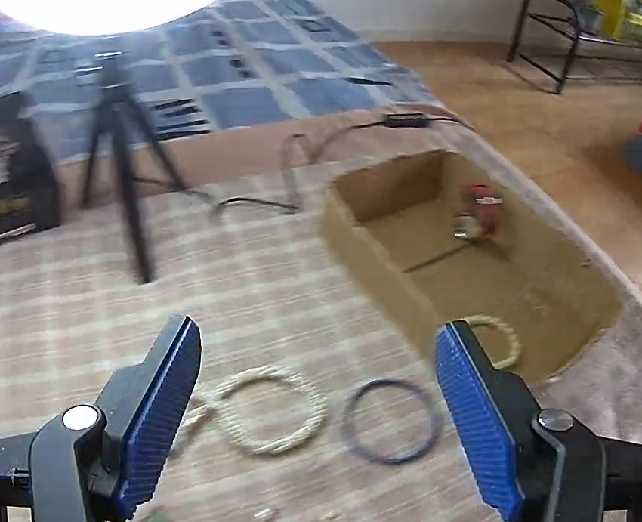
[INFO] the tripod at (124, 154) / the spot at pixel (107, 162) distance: 18 cm
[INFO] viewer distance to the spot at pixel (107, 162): 51 cm
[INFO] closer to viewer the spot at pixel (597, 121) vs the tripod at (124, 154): the tripod at (124, 154)
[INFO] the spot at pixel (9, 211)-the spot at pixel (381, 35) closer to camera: the spot at pixel (9, 211)
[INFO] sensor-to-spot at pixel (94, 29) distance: 28 cm
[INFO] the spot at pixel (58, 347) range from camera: 34 cm
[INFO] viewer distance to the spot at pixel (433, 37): 187 cm
